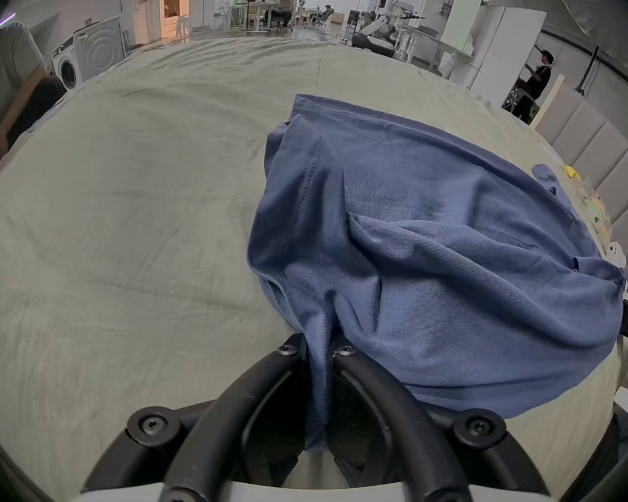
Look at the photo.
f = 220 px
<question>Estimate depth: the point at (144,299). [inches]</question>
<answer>3.7 in.</answer>
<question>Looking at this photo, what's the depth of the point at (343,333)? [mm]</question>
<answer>101 mm.</answer>
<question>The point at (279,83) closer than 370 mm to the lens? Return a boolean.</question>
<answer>True</answer>
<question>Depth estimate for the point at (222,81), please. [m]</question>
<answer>0.226 m.</answer>
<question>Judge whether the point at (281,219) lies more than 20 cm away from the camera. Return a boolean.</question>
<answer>False</answer>
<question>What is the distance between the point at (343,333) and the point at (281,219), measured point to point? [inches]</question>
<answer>2.5 in.</answer>
